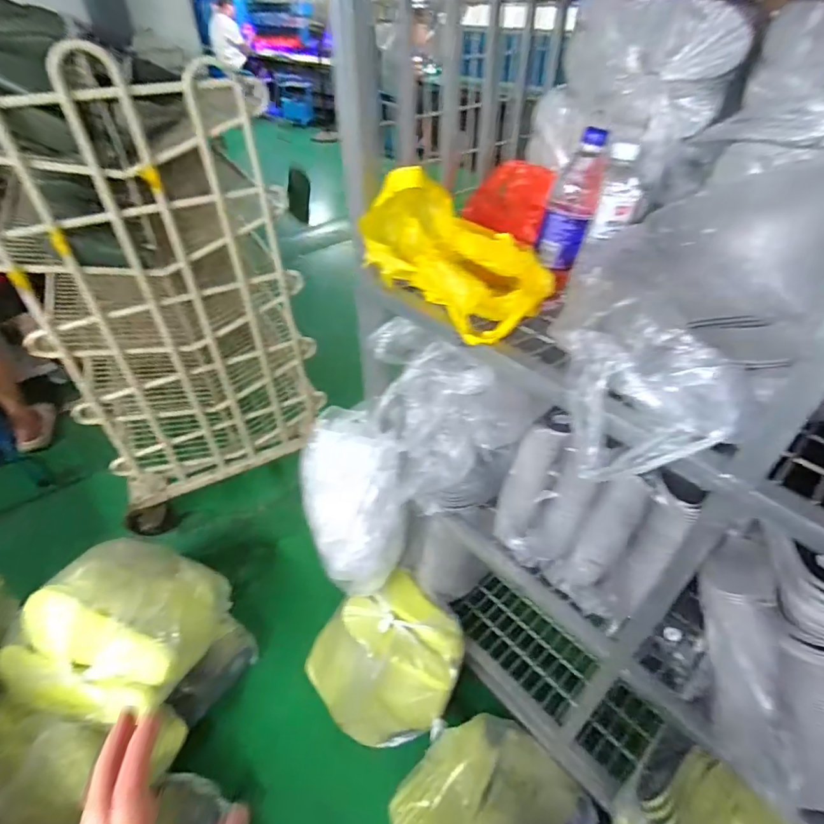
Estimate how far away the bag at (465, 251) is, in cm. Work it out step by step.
Opposite edges: (375, 197), (533, 315)
Physical size ≈ 24.9 cm
Apparent size = √((533 − 375)² + (315 − 197)²) = 197 px
Focal length ≈ 480 px
Distance = focal length × physical size ÷ apparent size = 480 × 24.9 ÷ 197 = 60.7 cm
